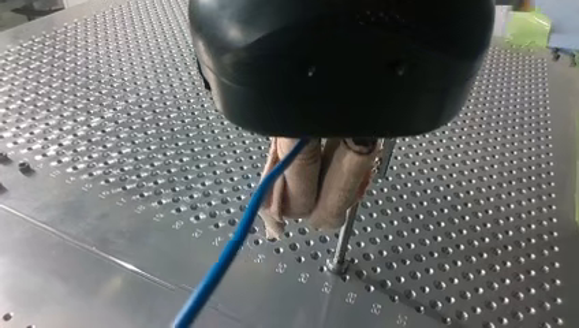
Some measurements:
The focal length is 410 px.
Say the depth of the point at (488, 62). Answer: Approx. 67.9 cm.
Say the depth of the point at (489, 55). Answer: Approx. 70.0 cm.
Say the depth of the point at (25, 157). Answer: Approx. 41.1 cm.
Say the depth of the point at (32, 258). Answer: Approx. 32.3 cm.
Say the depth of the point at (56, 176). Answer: Approx. 39.3 cm.
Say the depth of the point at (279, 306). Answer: Approx. 30.9 cm.
